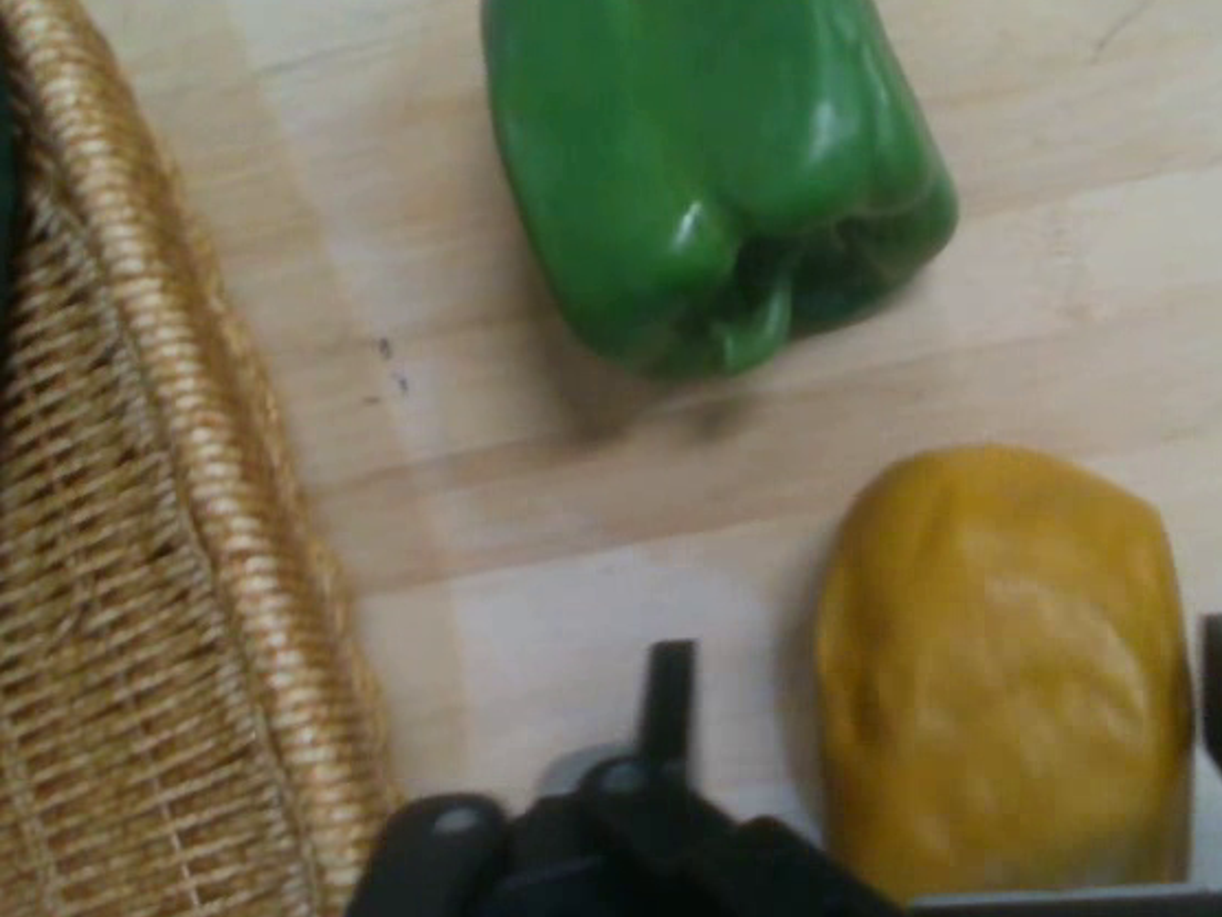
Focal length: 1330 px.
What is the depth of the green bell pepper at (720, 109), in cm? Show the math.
Actual span ≈ 6.2 cm
Edge pixels: (516, 198), (887, 37)
Span in pixels = √((887 − 516)² + (198 − 37)²) = 404 px
Depth = focal length × actual span / span in pixels = 1330 × 6.2 / 404 = 20.4 cm
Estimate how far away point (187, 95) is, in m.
0.285
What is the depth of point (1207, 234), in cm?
24.5
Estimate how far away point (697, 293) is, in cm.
20.4
